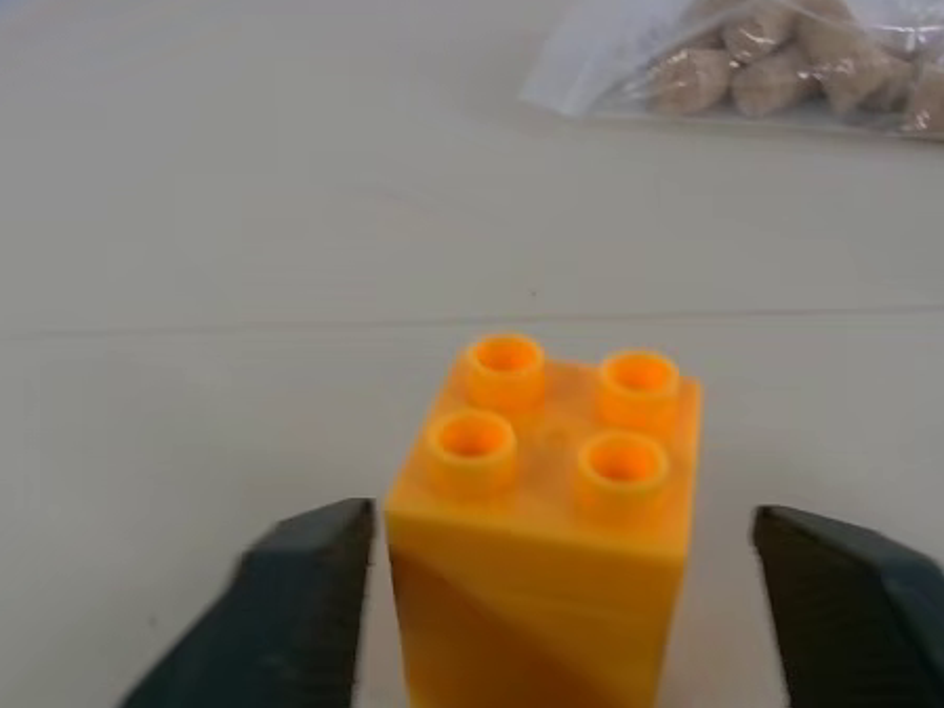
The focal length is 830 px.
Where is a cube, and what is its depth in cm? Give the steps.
Location: (545, 564)
Opposite edges: (385, 506), (684, 566)
Apparent size = √((684 − 385)² + (566 − 506)²) = 305 px
True size ≈ 3.3 cm
Distance = focal length × true size ÷ apparent size = 830 × 3.3 ÷ 305 = 9.0 cm
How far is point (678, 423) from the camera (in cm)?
10.2
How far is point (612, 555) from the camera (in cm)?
8.7
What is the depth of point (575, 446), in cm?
9.7
